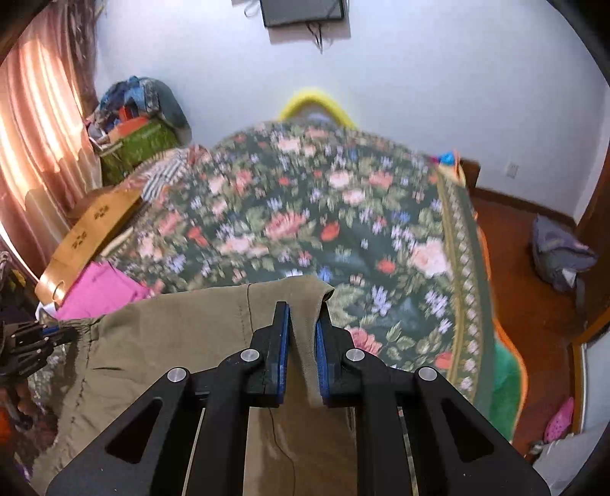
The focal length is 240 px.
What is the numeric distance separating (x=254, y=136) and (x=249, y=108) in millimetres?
930

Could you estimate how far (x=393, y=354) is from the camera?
0.208 m

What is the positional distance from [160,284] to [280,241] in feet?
0.628

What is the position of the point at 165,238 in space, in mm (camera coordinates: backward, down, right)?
(-425, -31, -270)

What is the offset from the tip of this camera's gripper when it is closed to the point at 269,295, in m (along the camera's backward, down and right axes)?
(-0.032, -0.007, -0.021)

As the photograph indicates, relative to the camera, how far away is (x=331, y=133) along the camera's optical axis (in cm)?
51.7

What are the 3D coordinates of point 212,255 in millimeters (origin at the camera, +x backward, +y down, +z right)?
(-297, 2, -112)

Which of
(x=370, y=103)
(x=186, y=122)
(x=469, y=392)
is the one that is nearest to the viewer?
(x=469, y=392)

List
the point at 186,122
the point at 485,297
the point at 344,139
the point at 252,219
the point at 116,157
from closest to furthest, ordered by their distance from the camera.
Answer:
1. the point at 485,297
2. the point at 252,219
3. the point at 344,139
4. the point at 116,157
5. the point at 186,122

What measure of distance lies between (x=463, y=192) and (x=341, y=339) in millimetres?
404

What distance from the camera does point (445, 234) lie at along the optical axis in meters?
0.278

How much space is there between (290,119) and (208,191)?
316mm

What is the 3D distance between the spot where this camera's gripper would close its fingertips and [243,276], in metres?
0.145

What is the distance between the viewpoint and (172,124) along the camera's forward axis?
1.285m

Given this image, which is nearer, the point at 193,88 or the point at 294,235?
the point at 294,235

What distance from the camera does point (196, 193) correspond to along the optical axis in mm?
478

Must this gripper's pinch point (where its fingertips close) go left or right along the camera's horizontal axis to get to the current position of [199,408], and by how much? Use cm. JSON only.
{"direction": "left", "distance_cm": 3.5}

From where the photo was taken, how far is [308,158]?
0.466 metres

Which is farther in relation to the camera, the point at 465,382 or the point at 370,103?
the point at 370,103

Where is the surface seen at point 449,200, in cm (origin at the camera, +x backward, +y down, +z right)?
(-31.7, -8.4, 24.3)

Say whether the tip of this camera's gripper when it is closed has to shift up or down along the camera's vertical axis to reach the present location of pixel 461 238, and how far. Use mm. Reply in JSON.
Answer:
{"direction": "up", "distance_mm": 58}

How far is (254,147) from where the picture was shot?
50.0 centimetres

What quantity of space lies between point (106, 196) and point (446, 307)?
1.130 metres

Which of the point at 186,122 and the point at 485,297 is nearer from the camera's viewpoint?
the point at 485,297

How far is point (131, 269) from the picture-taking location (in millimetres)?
361

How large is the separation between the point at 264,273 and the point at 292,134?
406mm

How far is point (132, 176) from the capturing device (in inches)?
33.68
